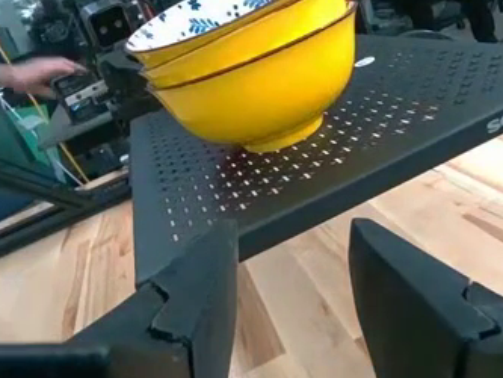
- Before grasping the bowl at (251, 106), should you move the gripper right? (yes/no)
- no
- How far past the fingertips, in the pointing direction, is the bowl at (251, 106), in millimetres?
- 124 mm
